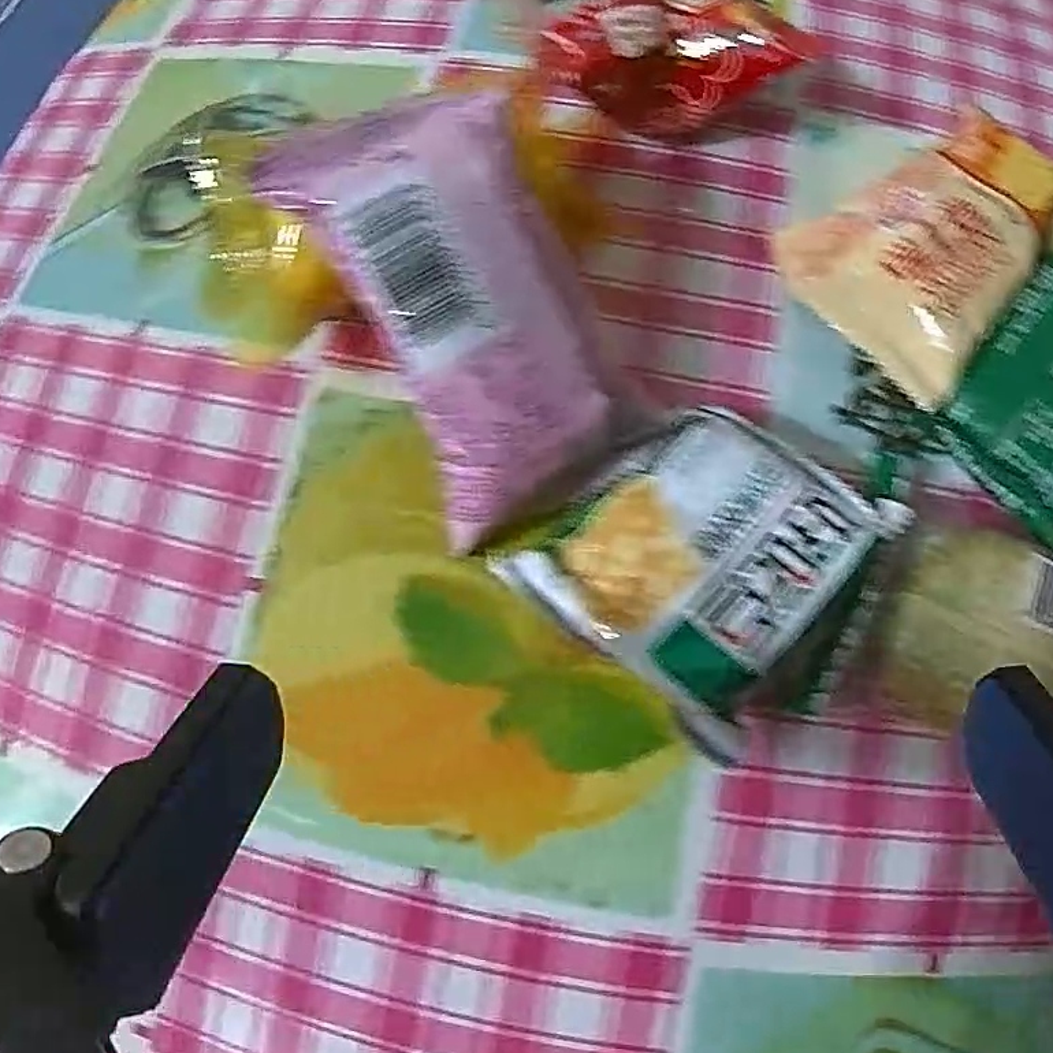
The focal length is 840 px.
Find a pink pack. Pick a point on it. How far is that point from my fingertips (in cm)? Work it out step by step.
Where the fingertips would meet: pixel (616, 655), depth ≈ 13.1 cm
Pink pack: pixel (428, 222), depth ≈ 16.7 cm
Ahead = object depth - fingertip depth = 16.7 - 13.1 = 3.6 cm
Right of the fingertips ≈ -3.9 cm
Down from the fingertips ≈ -7.9 cm
Straight-line distance = sqrt(ahead^2 + right^2 + down^2) = sqrt(3.6^2 + (-3.9)^2 + (-7.9)^2) = 9.5 cm
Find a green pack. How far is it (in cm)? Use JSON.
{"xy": [1050, 376], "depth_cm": 20.4}
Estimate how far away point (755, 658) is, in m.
0.170
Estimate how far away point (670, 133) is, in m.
0.262
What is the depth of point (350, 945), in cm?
16.4
